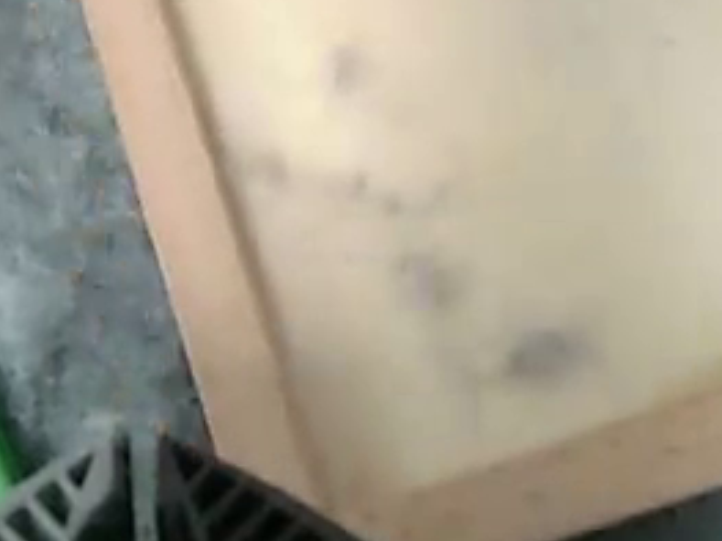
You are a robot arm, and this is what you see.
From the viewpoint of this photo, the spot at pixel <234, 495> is 0.114 meters away.
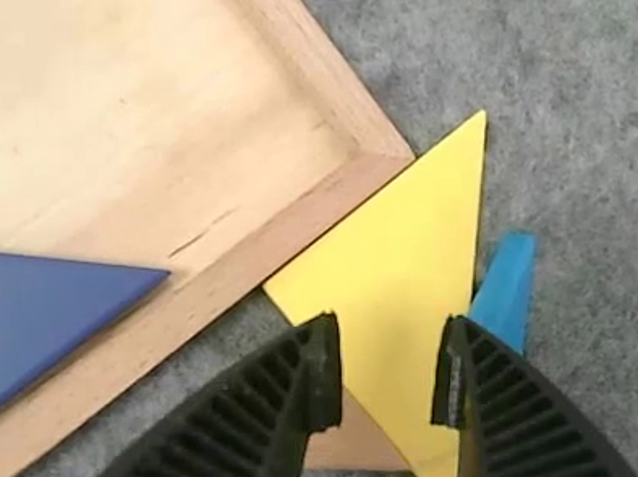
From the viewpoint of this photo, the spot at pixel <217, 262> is 0.163 meters away.
